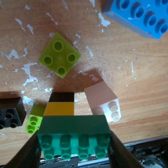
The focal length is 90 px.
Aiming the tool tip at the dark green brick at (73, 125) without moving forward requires 0.0 cm right and 1.6 cm up.
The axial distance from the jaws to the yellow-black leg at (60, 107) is 3.0 cm.
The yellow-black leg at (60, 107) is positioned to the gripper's left.
